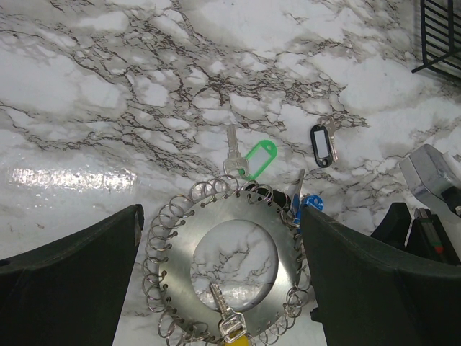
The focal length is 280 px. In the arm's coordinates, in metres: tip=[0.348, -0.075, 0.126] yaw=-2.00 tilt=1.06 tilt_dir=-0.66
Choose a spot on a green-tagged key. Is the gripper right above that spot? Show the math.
Green-tagged key: at (258, 157)
Going straight down, the gripper lands at: (177, 214)
Offset right in the picture ≈ 0.079 m
Offset up in the picture ≈ 0.057 m
Picture right, in the arm's axes = (cos(yaw), sin(yaw)) = (cos(-2.00), sin(-2.00)) = (-0.416, -0.909)
Picture up, in the arm's axes = (-sin(yaw), cos(yaw)) = (0.909, -0.416)
Move = offset right × picture right + offset up × picture up = 0.079 × (-0.416, -0.909) + 0.057 × (0.909, -0.416) = (0.019, -0.096) m
New position = tip + move = (0.348, -0.075) + (0.019, -0.096) = (0.367, -0.171) m
Distance to move = √(0.019² + (-0.096)²) = 0.098 m
Lined up (within 0.02 m)? 0.098 ≥ 0.02, so no
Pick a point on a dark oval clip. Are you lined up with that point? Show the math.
Dark oval clip: at (322, 144)
Going straight down, the gripper lands at: (177, 214)
Offset right in the picture ≈ 0.157 m
Offset up in the picture ≈ 0.076 m
Picture right, in the arm's axes = (cos(yaw), sin(yaw)) = (cos(-2.00), sin(-2.00)) = (-0.416, -0.909)
Picture up, in the arm's axes = (-sin(yaw), cos(yaw)) = (0.909, -0.416)
Move = offset right × picture right + offset up × picture up = 0.157 × (-0.416, -0.909) + 0.076 × (0.909, -0.416) = (0.004, -0.174) m
New position = tip + move = (0.348, -0.075) + (0.004, -0.174) = (0.352, -0.249) m
Distance to move = √(0.004² + (-0.174)²) = 0.174 m
Lined up (within 0.02 m)? 0.174 ≥ 0.02, so no
